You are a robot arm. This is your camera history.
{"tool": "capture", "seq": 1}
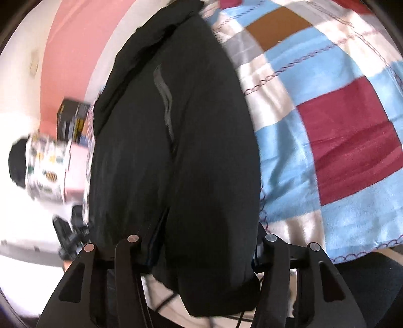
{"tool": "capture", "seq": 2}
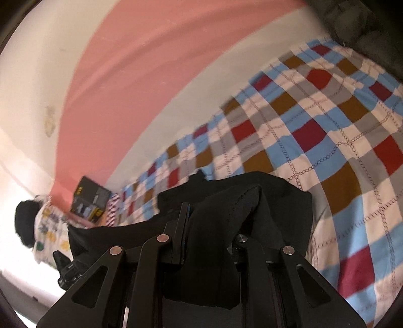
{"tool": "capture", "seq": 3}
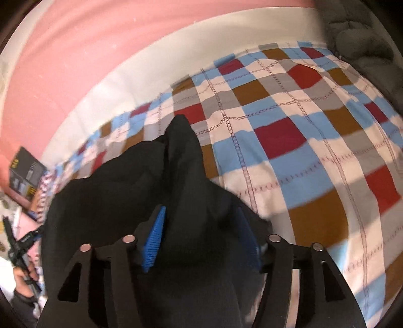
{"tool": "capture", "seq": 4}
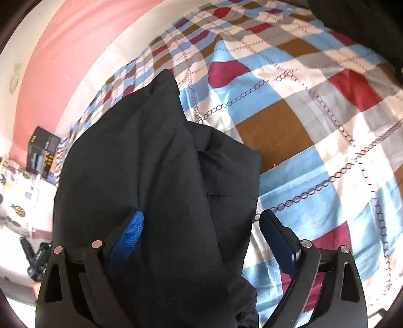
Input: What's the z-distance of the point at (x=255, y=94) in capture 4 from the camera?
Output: 0.177 metres
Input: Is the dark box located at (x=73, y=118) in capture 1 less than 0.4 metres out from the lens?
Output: No
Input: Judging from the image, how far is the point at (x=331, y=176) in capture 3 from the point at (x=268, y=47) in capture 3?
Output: 0.436 metres
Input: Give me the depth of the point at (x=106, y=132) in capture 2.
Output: 0.645 metres
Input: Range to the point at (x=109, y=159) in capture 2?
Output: 0.771 metres
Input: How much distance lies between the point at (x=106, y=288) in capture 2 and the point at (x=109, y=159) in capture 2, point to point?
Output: 0.878 metres
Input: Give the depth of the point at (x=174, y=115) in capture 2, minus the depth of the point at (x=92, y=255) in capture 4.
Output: 0.548 metres
